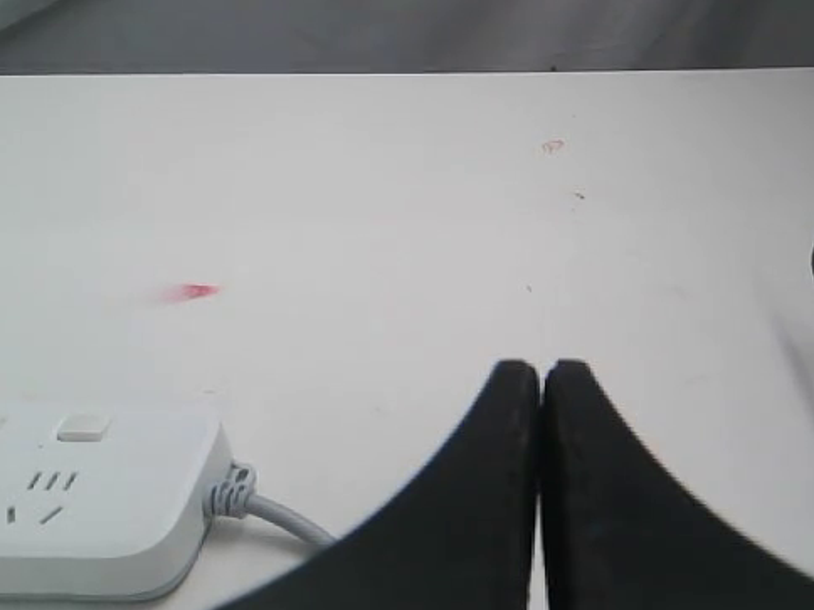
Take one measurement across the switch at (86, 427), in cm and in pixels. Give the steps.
Physical span ≈ 1.8 cm
Edges: (59, 427), (106, 427)
Apparent span = 106 − 59 = 47 px
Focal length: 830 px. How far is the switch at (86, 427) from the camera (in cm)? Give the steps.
Depth = focal length × physical span ÷ apparent span = 830 × 1.8 ÷ 47 = 31.8 cm
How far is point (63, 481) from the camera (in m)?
0.296
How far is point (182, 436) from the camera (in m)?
0.315
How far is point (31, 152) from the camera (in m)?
0.556
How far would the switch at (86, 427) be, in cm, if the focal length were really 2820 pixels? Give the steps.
Depth = focal length × physical span ÷ apparent span = 2820 × 1.8 ÷ 47 = 108.0 cm
